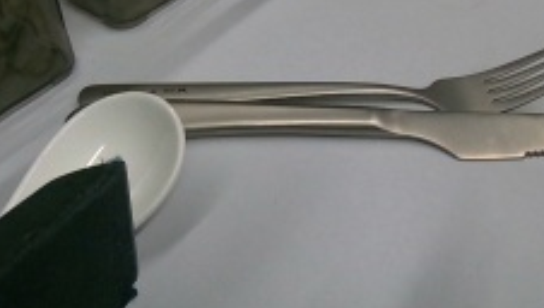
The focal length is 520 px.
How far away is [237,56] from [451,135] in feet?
0.302

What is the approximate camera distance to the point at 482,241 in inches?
6.52

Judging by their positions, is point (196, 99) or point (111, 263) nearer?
point (111, 263)

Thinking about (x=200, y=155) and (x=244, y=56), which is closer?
(x=200, y=155)

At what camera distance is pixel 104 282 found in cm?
8.0

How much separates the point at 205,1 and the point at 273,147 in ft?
0.294

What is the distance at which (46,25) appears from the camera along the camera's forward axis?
0.189m

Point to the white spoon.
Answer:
(107, 152)

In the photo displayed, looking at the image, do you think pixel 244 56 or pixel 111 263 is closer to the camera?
pixel 111 263

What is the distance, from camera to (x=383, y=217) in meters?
0.171

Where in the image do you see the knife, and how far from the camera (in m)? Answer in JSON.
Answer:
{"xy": [451, 133], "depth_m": 0.192}

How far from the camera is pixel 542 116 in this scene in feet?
0.652

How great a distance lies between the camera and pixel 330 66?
0.713ft

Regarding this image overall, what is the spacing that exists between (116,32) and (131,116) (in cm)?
6.8

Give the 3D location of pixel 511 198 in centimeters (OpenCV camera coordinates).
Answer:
(8.5, 1.6, 17.6)

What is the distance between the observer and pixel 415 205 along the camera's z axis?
174 millimetres

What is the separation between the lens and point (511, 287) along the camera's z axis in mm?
156

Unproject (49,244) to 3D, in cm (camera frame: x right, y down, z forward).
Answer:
(-2.7, 1.1, 6.9)

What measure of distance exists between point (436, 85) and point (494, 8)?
7.4 cm

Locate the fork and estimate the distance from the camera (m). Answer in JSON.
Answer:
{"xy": [398, 92], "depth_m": 0.203}
